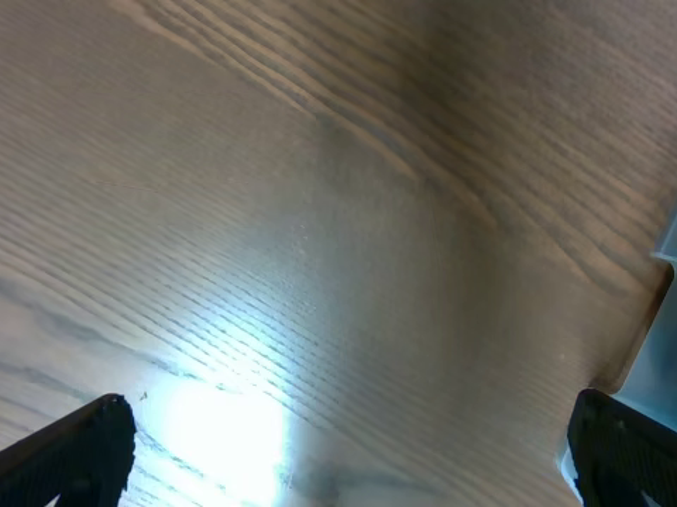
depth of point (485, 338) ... 32cm
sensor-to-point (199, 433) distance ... 31cm
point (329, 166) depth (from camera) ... 30cm
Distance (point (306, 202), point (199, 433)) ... 17cm
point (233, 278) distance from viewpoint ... 30cm
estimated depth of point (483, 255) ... 31cm
